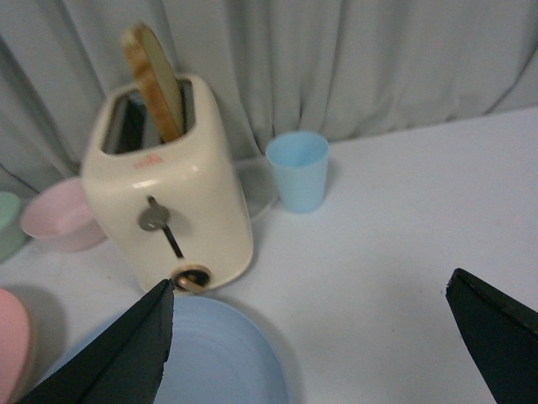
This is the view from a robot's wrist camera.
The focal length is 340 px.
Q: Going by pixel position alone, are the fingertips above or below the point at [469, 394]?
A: The fingertips appear above the point at [469, 394] in the picture.
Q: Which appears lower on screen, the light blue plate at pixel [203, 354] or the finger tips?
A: In the image, the light blue plate at pixel [203, 354] appears lower than the finger tips.
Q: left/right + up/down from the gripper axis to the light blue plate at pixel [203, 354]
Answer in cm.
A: It's 7.1 centimeters to the left and 21.1 centimeters down in the gripper's frame.
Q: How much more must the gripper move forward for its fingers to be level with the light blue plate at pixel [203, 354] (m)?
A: Looks like 0.127 meters.
